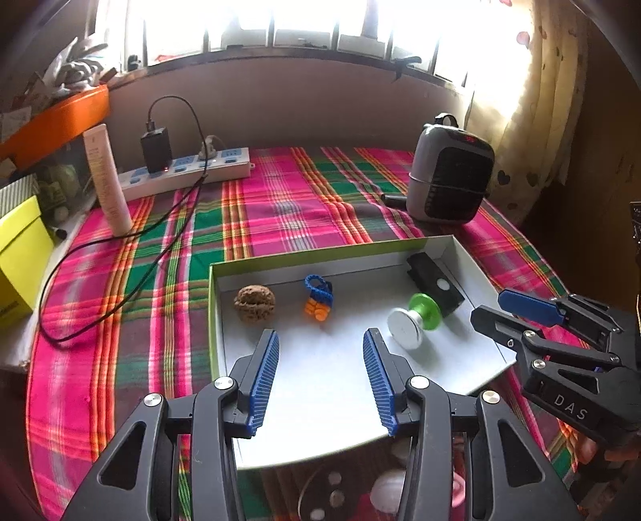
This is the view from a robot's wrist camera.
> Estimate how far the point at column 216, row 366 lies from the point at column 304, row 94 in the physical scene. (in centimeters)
53.5cm
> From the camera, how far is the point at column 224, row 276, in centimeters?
19.0cm
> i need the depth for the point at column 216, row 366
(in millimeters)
134mm
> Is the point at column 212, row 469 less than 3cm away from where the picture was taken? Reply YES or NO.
NO
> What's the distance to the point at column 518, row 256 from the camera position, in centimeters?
29.6cm
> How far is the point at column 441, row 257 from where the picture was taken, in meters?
0.259m
